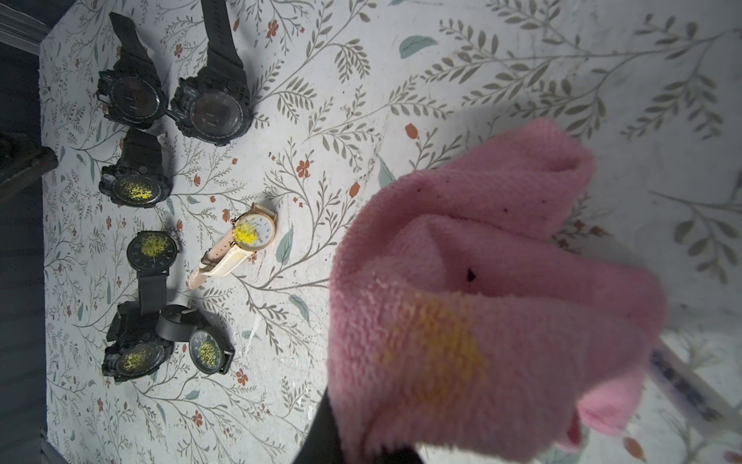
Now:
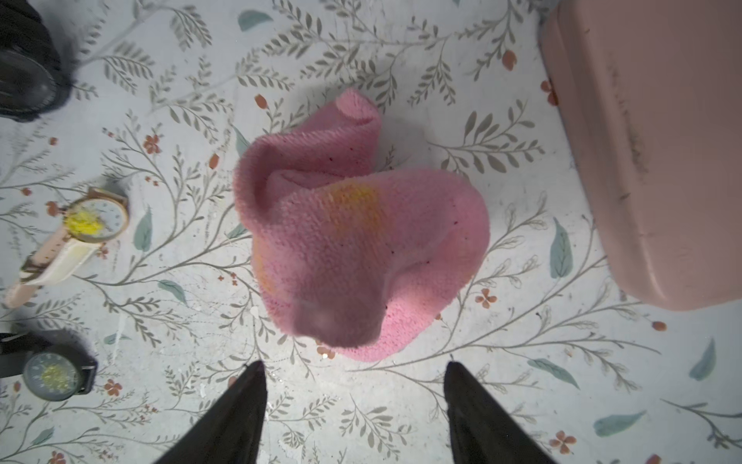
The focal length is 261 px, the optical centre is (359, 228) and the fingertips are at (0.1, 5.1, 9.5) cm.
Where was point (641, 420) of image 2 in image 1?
out of view
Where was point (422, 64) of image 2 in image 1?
[657, 80]
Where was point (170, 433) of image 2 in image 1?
[277, 440]
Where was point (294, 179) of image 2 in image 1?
[440, 230]
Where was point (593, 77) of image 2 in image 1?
out of view
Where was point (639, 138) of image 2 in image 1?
out of view
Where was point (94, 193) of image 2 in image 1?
[255, 209]
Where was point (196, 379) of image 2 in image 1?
[306, 399]
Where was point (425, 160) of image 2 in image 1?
[643, 218]
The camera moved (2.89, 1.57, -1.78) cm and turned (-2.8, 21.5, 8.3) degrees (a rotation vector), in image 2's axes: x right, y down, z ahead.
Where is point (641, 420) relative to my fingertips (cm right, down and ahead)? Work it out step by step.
In image 1: out of view, so can't triangulate
Depth ≈ 16.4 cm
Right of the camera ≈ 17.8 cm
Down from the camera ≈ 11.3 cm
From the fingertips = (right, down, depth) − fingertips = (17.8, 11.3, 16.4) − (0.1, 5.1, 9.5) = (17.7, 6.2, 6.9) cm
Would closing now pinch that exact spot? no
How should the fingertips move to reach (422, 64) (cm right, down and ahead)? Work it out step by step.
In image 1: (657, 80)
Lens distortion: small
With the camera's turn undone = (657, 80) rotated by (2.8, -21.5, -8.3) degrees = (481, 77)
Shift in x = 481 − 422 = 59 px
Pixels from centre = 481 − 359 = 122 px
Depth = (focal length × move right − pixels from centre × move ahead) ÷ shift = (261 × 2.89 − 122 × (-1.78)) ÷ 59 = (754.29 − (-217.16)) ÷ 59 = 971.45 ÷ 59 = 16.5 cm
Right of the camera ≈ 4.0 cm
Down from the camera ≈ -9.7 cm
From the fingertips = (right, down, depth) − fingertips = (4.0, -9.7, 16.5) − (0.1, 5.1, 9.5) = (3.9, -14.8, 7.0) cm
Would closing now pinch that exact spot? no
